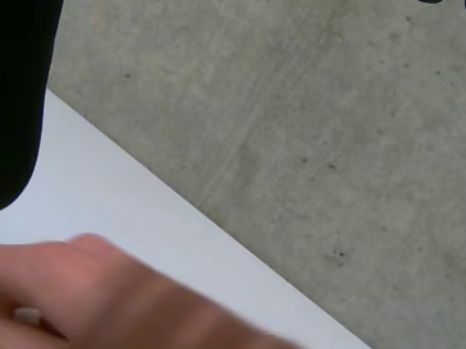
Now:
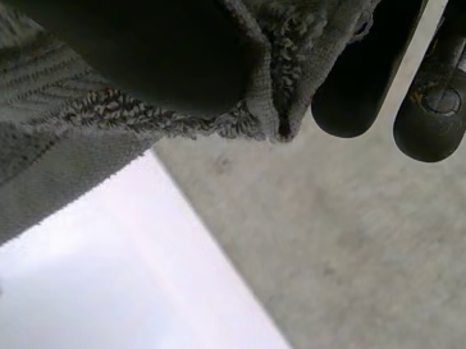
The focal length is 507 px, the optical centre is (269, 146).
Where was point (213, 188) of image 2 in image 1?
[337, 283]
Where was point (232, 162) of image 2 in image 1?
[349, 252]
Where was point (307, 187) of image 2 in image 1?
[433, 254]
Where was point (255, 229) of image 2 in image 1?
[394, 313]
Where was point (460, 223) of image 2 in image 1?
out of view
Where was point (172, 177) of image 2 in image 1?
[293, 284]
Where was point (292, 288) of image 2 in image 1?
out of view
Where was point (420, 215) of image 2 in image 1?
out of view
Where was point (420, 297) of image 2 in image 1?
out of view
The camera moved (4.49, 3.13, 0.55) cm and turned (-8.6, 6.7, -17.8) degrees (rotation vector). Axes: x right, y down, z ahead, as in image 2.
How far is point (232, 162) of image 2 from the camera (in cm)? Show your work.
In image 1: (349, 252)
Lens distortion: small
With the camera's turn undone = (349, 252) rotated by (8.6, -6.7, 17.8) degrees = (265, 185)
Parallax in x = 265 − 232 = 33 px
Pixels from centre = 265 − 269 = -4 px
Depth = (focal length × move right − pixels from centre × move ahead) / parallax = (507 × 4.49 − (-4) × 0.55) / 33 = (2276.43 − (-2.2)) / 33 = 2278.63 / 33 = 69.0 cm
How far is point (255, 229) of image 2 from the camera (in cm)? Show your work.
In image 1: (394, 313)
Lens distortion: small
With the camera's turn undone = (394, 313) rotated by (8.6, -6.7, 17.8) degrees = (288, 250)
Parallax in x = 288 − 255 = 33 px
Pixels from centre = 288 − 269 = 19 px
Depth = (focal length × move right − pixels from centre × move ahead) / parallax = (507 × 4.49 − 19 × 0.55) / 33 = (2276.43 − 10.45) / 33 = 2265.98 / 33 = 68.7 cm
